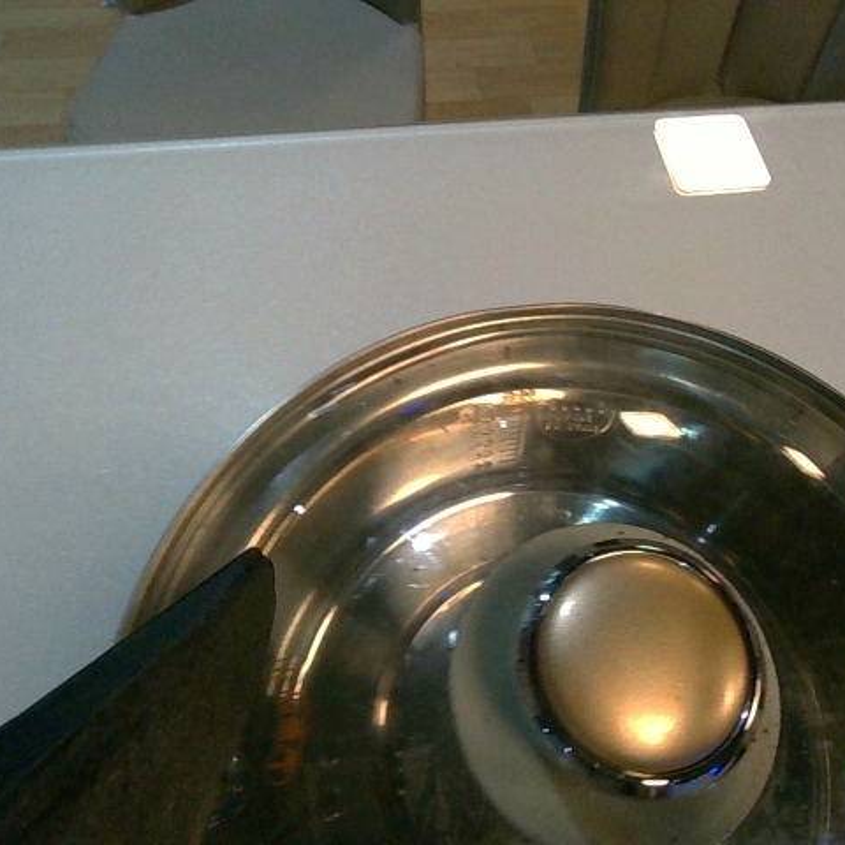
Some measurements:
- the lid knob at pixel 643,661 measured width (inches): 1.5
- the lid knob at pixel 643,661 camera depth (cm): 12.6
